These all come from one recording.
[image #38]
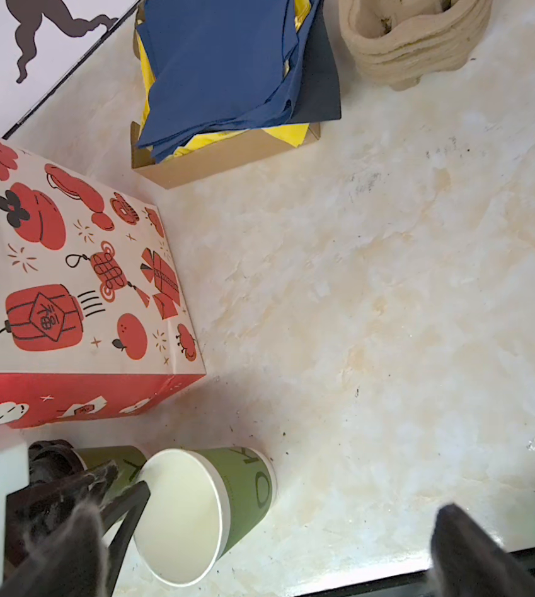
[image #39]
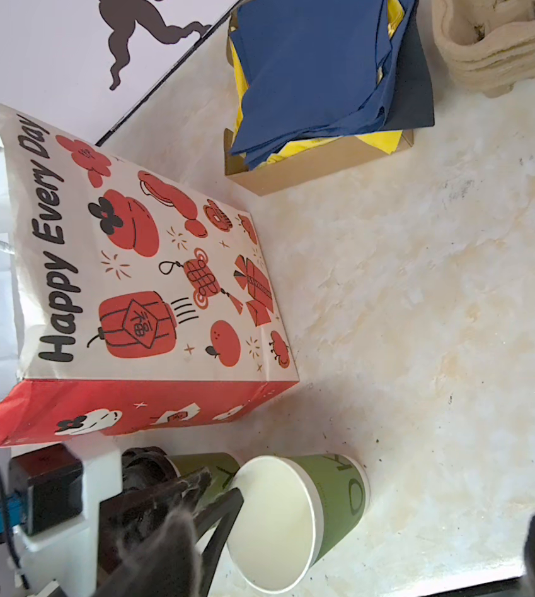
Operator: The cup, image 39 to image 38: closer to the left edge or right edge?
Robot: left edge
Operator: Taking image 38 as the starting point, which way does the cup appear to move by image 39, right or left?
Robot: right
